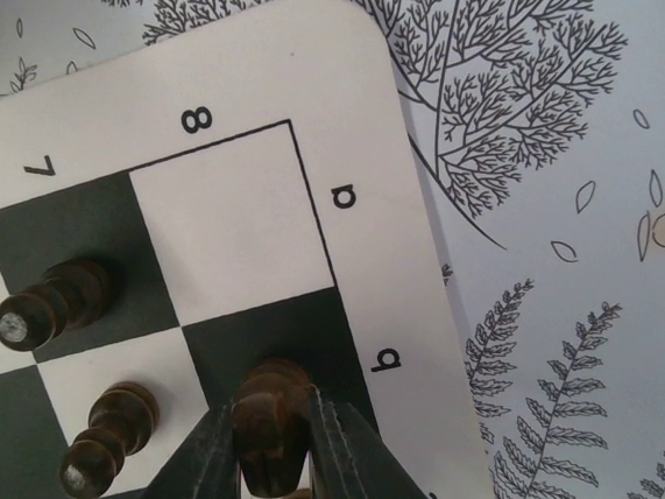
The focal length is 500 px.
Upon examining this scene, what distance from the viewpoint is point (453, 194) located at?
11.1 centimetres

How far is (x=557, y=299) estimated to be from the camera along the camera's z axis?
116 mm

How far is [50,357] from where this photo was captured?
0.111m

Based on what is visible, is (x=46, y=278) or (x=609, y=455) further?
(x=609, y=455)

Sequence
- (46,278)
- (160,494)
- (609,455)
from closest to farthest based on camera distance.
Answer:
1. (160,494)
2. (46,278)
3. (609,455)

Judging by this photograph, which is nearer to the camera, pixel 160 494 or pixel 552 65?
pixel 160 494

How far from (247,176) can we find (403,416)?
65 millimetres

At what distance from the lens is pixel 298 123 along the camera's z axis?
0.346 feet

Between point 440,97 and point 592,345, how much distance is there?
0.065m

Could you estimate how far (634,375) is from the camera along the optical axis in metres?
0.120

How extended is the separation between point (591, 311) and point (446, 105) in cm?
5.6

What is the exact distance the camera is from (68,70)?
10.2 centimetres

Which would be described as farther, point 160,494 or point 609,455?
point 609,455

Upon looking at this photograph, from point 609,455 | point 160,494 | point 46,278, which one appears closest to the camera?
point 160,494

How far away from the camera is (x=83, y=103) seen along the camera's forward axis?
0.335 ft

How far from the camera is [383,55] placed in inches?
4.09

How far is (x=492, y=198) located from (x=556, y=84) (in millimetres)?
26

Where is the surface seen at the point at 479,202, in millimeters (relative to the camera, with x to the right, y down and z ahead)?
(31, -10, 111)

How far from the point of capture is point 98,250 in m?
0.107

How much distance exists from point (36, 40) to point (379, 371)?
4.12 inches

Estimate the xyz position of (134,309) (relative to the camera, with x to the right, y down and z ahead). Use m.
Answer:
(-0.046, 0.014, 0.110)

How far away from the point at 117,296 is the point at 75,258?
0.042ft

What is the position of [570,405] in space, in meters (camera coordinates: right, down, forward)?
(0.054, 0.036, 0.120)
